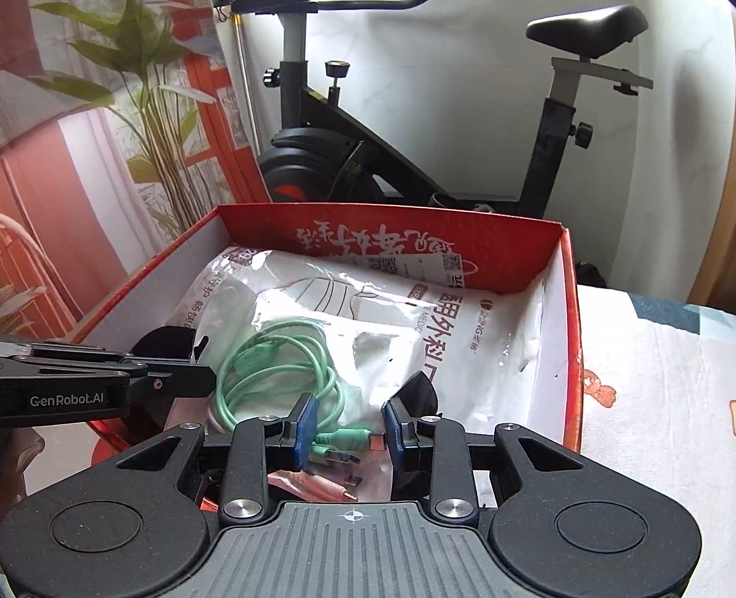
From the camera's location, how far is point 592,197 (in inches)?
33.75

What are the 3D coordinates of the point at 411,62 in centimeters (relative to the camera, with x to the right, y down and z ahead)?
(12.6, -64.8, 82.9)

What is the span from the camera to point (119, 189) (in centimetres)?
48.2

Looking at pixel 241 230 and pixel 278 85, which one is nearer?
pixel 241 230

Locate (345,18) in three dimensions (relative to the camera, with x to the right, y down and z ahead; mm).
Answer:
(-50, -803, 797)

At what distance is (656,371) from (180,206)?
0.754m

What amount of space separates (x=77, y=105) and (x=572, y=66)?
82.7 centimetres

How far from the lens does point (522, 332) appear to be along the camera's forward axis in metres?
0.213

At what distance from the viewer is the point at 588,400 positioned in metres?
0.243

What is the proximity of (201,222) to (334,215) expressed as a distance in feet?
0.432

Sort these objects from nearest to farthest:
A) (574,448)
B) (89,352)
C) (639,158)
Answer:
(574,448) → (89,352) → (639,158)

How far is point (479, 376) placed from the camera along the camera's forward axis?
0.675 ft

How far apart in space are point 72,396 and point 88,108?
0.548 m

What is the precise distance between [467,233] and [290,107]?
713mm

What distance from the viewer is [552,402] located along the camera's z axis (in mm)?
137

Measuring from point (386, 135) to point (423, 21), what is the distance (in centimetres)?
37.9

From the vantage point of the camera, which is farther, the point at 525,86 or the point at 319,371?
the point at 525,86

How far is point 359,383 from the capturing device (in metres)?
0.158

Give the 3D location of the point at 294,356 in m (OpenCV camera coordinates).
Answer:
(-0.037, 0.029, 0.177)

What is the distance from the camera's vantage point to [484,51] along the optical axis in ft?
2.394

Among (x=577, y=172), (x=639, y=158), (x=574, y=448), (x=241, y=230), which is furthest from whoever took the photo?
(x=577, y=172)

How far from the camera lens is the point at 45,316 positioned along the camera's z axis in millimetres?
384

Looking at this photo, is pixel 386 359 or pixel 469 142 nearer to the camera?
pixel 386 359
